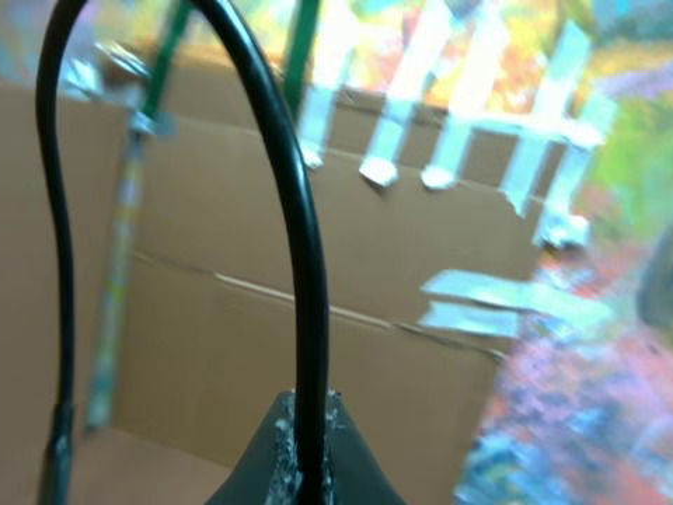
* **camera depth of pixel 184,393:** 1011 mm
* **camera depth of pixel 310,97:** 863 mm
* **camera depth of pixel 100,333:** 1001 mm
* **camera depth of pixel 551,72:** 810 mm
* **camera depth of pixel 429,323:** 899 mm
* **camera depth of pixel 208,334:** 974 mm
